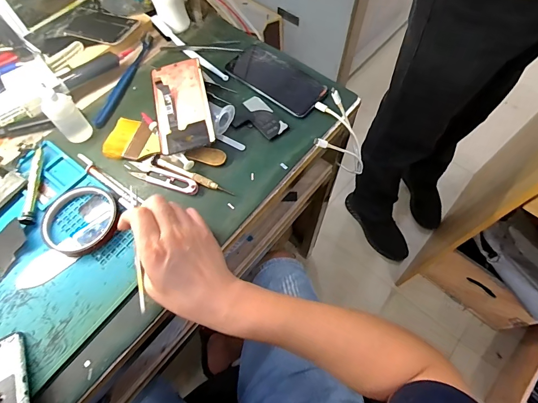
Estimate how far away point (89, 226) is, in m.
0.394
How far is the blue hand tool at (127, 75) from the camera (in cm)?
50.6
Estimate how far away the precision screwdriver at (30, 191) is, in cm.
42.0
